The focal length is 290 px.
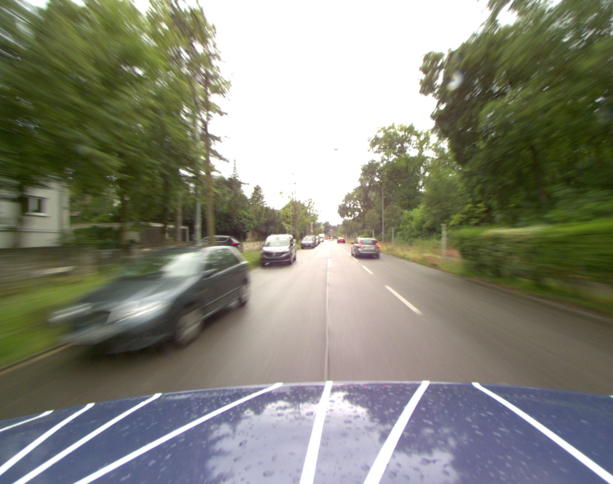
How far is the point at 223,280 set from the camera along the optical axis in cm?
577

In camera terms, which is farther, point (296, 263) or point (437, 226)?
point (437, 226)

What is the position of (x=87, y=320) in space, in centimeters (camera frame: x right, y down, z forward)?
(-272, 98, 384)

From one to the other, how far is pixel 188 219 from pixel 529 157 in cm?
2679

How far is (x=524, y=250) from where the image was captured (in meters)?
6.84

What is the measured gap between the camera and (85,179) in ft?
30.7

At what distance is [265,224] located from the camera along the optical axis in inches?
1409

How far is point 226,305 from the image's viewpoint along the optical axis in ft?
18.8

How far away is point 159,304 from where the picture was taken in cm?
417

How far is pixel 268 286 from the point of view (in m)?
10.2

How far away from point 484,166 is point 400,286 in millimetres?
11904

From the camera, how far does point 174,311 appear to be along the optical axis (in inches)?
163

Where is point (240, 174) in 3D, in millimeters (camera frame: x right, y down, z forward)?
(-9461, -9850, 42812)

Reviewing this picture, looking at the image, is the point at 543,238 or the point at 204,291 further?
the point at 543,238

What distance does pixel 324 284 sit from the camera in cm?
1006

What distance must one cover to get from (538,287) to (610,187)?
48.4ft

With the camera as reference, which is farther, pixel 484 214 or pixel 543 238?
pixel 484 214

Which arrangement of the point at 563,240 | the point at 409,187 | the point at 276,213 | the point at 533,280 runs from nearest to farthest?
the point at 563,240, the point at 533,280, the point at 276,213, the point at 409,187

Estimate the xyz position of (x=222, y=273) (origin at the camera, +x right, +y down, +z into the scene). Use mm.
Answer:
(-1619, 628, 5755)

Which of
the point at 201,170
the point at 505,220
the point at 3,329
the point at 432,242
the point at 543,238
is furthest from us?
the point at 432,242

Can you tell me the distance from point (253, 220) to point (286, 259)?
1400 centimetres

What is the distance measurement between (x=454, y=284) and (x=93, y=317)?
969cm

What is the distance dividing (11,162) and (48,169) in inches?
49.4
